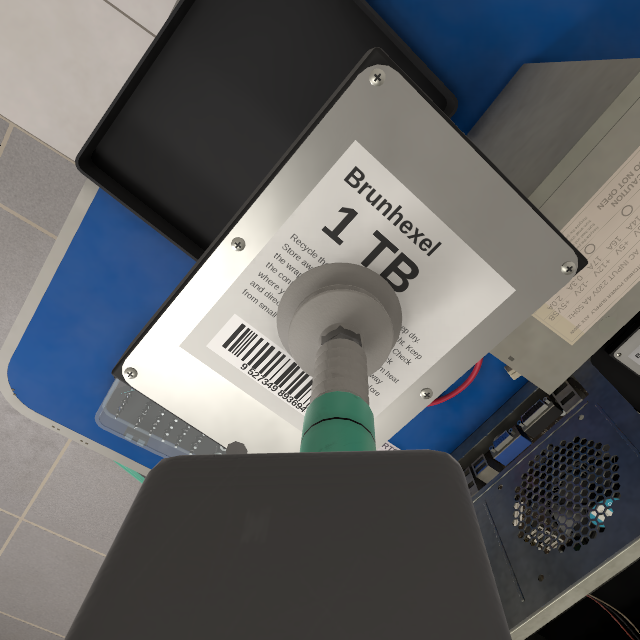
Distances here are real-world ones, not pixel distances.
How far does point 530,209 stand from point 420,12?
0.767 ft

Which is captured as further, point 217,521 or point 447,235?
point 447,235

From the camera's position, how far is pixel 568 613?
581 millimetres

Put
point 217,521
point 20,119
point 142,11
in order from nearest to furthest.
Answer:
point 217,521, point 142,11, point 20,119

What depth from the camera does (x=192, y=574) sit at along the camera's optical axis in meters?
0.040

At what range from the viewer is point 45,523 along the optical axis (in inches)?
57.49

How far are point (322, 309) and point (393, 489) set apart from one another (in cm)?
12.5

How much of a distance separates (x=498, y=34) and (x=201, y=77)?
7.79 inches

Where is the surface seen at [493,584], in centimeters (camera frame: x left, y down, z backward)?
(-1.3, 2.0, -3.9)

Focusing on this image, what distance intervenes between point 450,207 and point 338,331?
0.179 ft

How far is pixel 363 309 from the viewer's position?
6.72 inches

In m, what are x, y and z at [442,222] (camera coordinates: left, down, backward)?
(-0.040, -0.032, -0.174)

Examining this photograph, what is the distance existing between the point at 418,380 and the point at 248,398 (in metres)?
0.065

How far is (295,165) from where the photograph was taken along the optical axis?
16.6cm

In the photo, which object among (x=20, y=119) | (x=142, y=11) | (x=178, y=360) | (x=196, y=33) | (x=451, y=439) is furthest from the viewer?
(x=20, y=119)

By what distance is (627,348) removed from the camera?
0.429m

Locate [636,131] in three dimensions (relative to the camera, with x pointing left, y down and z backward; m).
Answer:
(-0.137, -0.082, -0.229)

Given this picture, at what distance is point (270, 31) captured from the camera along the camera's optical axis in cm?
34.2

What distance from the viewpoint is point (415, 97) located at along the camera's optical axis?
0.157 meters

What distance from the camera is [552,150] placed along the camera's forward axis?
247mm

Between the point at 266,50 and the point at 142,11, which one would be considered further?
the point at 142,11

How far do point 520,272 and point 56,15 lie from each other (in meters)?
1.076
